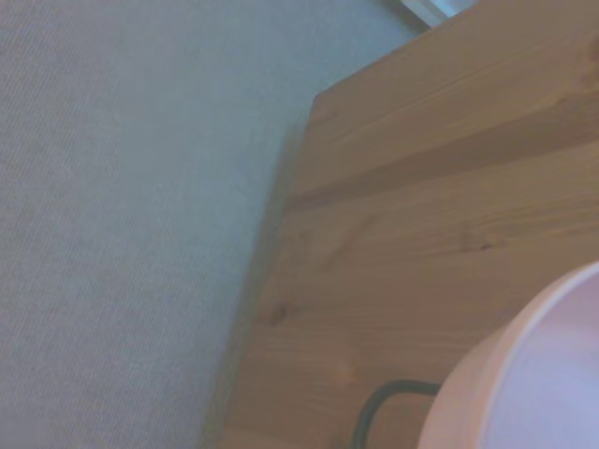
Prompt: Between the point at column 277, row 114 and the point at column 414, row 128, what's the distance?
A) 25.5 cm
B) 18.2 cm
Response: A

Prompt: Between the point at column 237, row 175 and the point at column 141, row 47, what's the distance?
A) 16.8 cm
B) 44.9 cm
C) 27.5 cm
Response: A

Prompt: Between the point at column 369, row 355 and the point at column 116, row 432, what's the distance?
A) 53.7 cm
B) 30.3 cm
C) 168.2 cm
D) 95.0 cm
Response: B

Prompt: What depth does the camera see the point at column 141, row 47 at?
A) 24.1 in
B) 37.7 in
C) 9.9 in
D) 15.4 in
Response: A

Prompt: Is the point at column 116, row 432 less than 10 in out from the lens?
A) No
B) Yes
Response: A

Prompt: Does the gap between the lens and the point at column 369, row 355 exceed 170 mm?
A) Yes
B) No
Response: A

